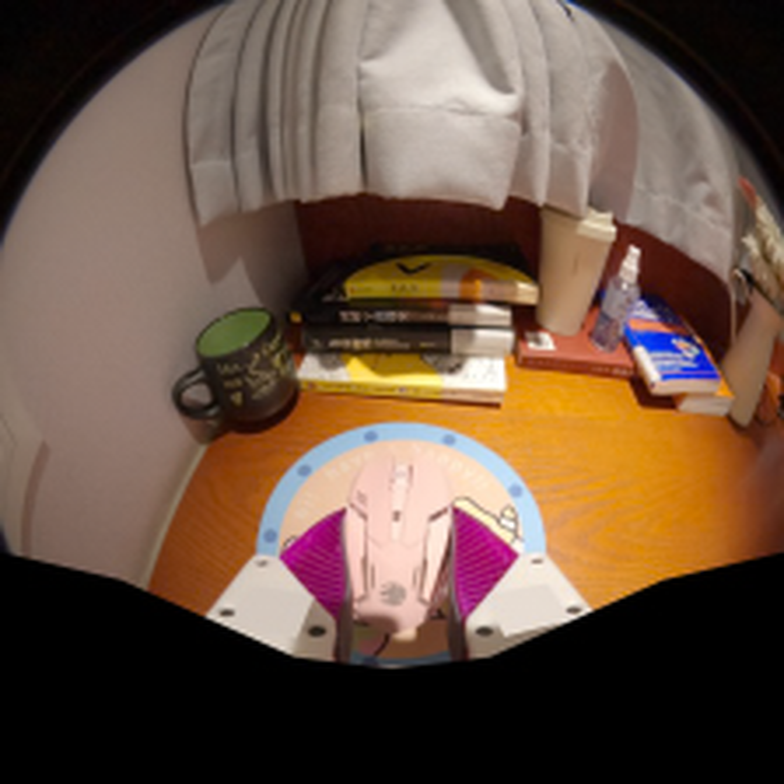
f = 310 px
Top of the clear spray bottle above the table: 15.1 cm
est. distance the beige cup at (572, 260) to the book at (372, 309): 22.1 cm
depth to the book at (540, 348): 31.5 cm
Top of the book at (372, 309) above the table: 7.3 cm
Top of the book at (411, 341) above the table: 5.5 cm
